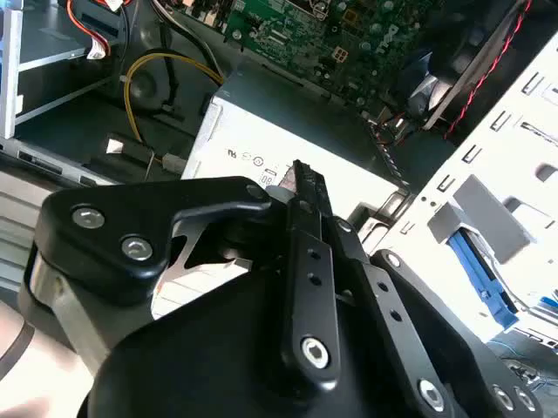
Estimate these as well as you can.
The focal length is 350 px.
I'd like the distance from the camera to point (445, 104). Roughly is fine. 193 millimetres
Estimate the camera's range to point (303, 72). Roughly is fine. 322 millimetres
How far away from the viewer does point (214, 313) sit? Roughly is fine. 72 millimetres
